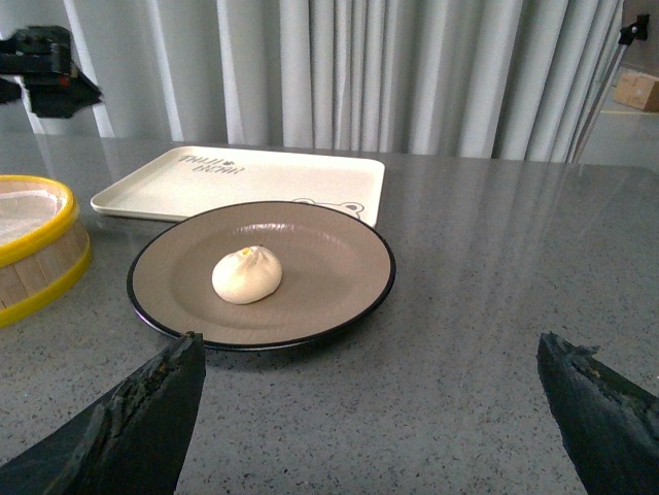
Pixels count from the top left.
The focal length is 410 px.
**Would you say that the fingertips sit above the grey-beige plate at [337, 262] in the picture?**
no

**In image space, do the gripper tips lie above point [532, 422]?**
yes

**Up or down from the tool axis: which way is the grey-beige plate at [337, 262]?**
down

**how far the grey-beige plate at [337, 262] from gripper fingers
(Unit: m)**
0.28

